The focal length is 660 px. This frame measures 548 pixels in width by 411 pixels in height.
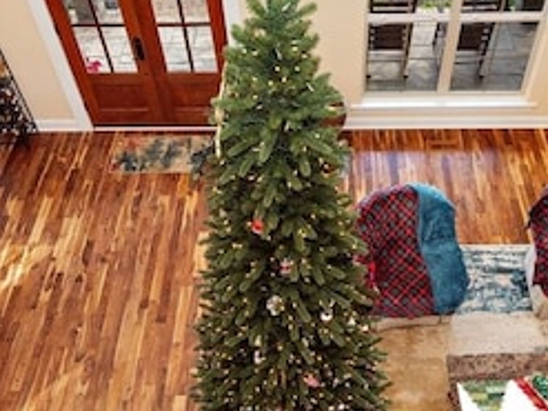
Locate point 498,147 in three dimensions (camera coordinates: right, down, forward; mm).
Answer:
(2078, -516, 6093)

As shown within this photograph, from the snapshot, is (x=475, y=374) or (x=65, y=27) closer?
(x=475, y=374)

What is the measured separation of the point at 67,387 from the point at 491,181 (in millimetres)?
3857

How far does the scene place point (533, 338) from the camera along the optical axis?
4580mm

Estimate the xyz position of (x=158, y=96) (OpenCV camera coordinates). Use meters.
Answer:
(-1.02, -0.95, 6.24)

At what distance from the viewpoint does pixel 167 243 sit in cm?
552

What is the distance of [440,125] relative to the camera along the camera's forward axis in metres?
6.27

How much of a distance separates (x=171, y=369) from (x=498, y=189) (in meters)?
3.15

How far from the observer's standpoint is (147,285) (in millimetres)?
5210

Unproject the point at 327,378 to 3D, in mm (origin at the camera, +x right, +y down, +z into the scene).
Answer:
(272, 873, 3240)

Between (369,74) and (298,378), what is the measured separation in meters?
3.74

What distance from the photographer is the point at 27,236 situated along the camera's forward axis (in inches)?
223

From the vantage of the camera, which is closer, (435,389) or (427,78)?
(435,389)

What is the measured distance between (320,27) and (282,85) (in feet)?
10.6

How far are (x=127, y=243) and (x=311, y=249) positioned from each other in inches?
120

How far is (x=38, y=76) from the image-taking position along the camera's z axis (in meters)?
6.13

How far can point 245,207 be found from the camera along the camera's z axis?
2.69 meters

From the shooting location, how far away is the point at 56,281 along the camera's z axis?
17.4 feet

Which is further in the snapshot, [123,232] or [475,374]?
[123,232]

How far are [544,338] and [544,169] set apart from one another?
186cm

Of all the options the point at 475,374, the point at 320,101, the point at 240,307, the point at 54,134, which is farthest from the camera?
the point at 54,134

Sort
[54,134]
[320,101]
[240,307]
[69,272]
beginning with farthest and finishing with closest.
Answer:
[54,134] → [69,272] → [240,307] → [320,101]

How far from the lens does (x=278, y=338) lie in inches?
120
